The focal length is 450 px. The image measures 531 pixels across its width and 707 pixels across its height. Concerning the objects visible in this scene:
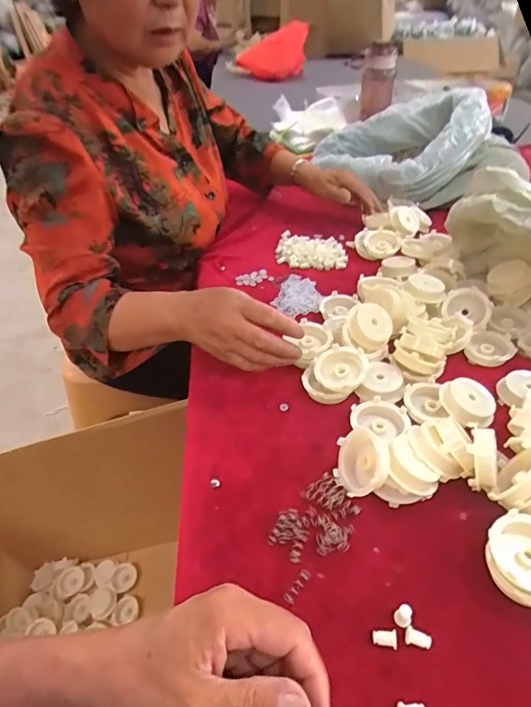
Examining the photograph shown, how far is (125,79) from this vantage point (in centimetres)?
60.5

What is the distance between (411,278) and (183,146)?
1.314 ft

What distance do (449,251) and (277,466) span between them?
1.516 ft

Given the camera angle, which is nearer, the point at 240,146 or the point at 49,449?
the point at 49,449

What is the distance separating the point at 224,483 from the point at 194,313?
0.180 metres

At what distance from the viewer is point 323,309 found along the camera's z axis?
0.613 metres

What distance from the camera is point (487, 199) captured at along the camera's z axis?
57.1cm

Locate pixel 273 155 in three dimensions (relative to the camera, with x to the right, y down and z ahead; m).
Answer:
(0.016, -0.380, 0.862)

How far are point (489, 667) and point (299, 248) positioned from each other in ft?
1.951

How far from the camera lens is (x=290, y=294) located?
65.7 cm

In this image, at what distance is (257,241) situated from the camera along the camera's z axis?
801 mm

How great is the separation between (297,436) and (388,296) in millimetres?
216

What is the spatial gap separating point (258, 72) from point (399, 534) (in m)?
2.424

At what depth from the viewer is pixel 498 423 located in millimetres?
452

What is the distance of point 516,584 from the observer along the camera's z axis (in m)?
0.323

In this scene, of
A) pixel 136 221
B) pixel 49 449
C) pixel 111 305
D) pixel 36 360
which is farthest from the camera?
pixel 36 360

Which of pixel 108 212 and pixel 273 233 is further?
pixel 273 233

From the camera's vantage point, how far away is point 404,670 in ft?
0.987

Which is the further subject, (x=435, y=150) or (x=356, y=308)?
(x=435, y=150)

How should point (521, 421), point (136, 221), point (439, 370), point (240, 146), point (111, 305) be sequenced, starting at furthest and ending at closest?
point (240, 146) → point (136, 221) → point (111, 305) → point (439, 370) → point (521, 421)

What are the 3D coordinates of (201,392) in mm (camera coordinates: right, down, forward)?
(-71, 43, 501)

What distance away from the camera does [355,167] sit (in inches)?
34.53

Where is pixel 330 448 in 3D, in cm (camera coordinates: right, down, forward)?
(6.5, 9.4, 44.5)
